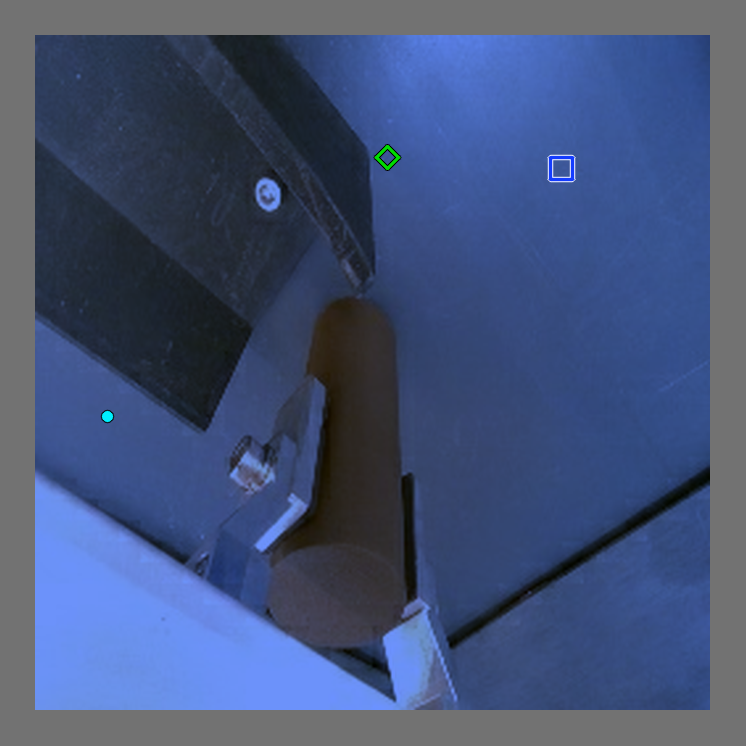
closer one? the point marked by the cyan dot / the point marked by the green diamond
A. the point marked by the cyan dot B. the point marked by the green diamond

B

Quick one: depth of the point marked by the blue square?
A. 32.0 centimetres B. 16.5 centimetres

B

